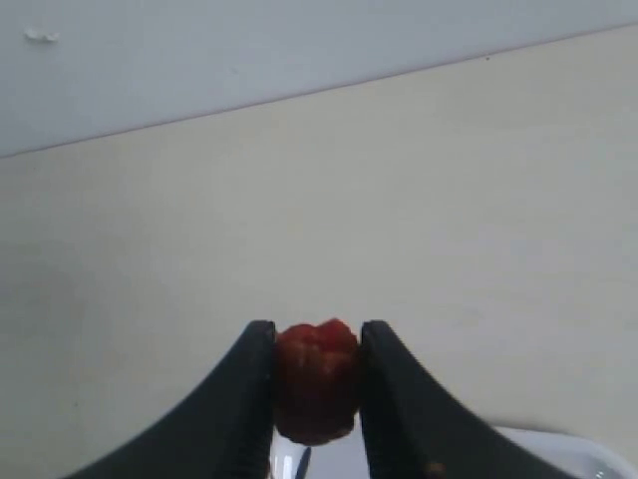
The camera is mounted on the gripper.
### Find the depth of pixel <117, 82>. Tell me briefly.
About 35.4 cm.

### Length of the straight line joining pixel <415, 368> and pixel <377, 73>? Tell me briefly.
Best guess: 26.7 cm.

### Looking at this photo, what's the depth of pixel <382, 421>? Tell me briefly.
About 9.2 cm.

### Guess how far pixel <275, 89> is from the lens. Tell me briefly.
It's about 35.4 cm away.

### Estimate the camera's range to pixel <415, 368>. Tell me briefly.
Roughly 9.3 cm from the viewpoint.

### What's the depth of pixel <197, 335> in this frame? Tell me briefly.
Pixel <197, 335> sits about 35.3 cm away.

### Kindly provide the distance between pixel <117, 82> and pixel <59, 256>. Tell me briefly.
The distance is about 17.9 cm.

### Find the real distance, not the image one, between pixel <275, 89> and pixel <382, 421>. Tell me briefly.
roughly 29.6 cm

